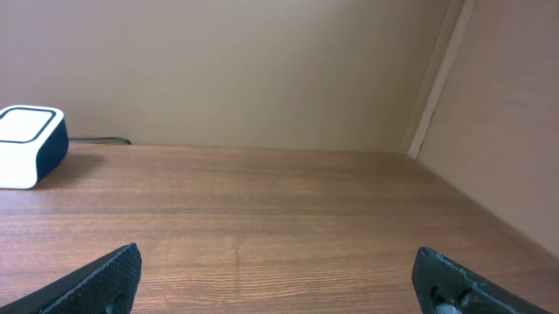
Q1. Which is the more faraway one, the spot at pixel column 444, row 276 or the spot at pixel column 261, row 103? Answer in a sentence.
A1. Checking the spot at pixel column 444, row 276 against the spot at pixel column 261, row 103, the farther from the camera turns out to be the spot at pixel column 261, row 103.

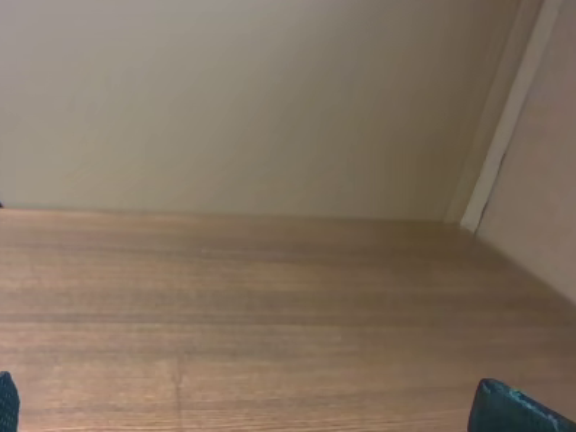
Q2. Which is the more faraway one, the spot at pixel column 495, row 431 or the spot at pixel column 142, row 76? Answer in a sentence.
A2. Checking the spot at pixel column 495, row 431 against the spot at pixel column 142, row 76, the farther from the camera turns out to be the spot at pixel column 142, row 76.

